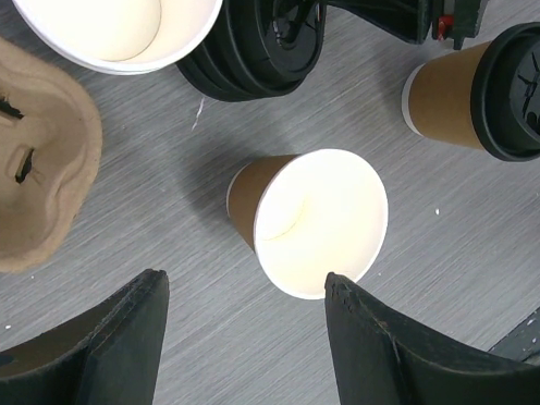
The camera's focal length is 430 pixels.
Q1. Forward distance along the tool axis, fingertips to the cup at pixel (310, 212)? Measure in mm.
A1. 132

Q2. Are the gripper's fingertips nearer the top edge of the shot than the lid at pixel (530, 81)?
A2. no

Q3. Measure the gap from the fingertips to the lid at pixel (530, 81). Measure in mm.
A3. 237

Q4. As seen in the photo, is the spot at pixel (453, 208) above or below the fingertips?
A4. above

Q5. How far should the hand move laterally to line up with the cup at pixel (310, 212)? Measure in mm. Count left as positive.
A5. -47

